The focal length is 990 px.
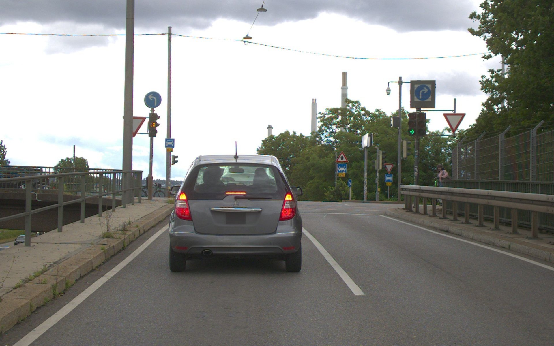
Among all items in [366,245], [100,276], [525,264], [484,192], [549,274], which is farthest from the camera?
[484,192]

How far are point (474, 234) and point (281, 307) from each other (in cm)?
1065

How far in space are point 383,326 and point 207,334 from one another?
167 centimetres

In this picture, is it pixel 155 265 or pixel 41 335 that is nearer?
pixel 41 335

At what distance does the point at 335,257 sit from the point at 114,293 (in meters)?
5.14

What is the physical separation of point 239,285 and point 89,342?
12.9 feet

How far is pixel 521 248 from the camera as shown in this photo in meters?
16.7

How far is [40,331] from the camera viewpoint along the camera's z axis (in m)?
8.44

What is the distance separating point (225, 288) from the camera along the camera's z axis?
37.6ft

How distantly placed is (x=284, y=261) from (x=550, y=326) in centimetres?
432

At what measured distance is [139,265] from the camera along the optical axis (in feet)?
45.3

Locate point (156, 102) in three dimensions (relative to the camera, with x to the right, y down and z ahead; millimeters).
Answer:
(-4240, -2375, 35463)

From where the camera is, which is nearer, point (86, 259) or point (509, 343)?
point (509, 343)

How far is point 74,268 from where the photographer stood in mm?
11719

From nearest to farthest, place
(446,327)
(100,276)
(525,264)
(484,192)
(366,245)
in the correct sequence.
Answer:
(446,327) → (100,276) → (525,264) → (366,245) → (484,192)

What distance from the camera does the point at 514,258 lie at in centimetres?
1553

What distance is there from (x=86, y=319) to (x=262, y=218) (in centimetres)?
375

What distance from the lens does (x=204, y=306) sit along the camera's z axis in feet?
33.0

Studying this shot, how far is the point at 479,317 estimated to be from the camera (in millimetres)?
9552

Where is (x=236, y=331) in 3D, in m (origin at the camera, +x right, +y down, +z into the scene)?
(-0.34, 1.39, 8.55)

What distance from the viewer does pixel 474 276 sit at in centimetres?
1293

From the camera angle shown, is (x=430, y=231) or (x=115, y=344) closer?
(x=115, y=344)

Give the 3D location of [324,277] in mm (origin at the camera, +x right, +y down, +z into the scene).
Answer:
(634, 1380, 12680)
